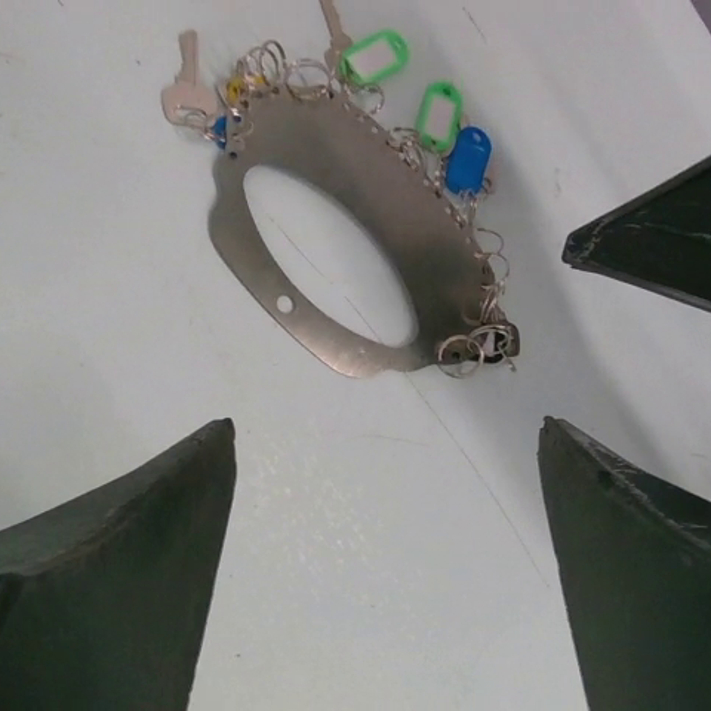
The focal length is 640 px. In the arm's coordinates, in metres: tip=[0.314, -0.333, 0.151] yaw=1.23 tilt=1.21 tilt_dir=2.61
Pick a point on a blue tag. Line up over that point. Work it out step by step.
Blue tag: at (470, 156)
Going straight down, the gripper lands at: (240, 489)
Error right in the image: about 0.117 m
Error up in the image: about 0.192 m
Image right, in the arm's axes = (cos(yaw), sin(yaw)) = (cos(1.23), sin(1.23)) = (0.334, 0.942)
Image up, in the arm's axes = (-sin(yaw), cos(yaw)) = (-0.942, 0.334)
Move = error right * image right + error up * image up = 0.117 * (0.334, 0.942) + 0.192 * (-0.942, 0.334) = (-0.142, 0.174) m
New position = tip + move = (0.314, -0.333) + (-0.142, 0.174) = (0.172, -0.159) m
Distance to move = sqrt((-0.142)^2 + 0.174^2) = 0.225 m
Already lined up (within 0.02 m)? 0.225 >= 0.02, so no
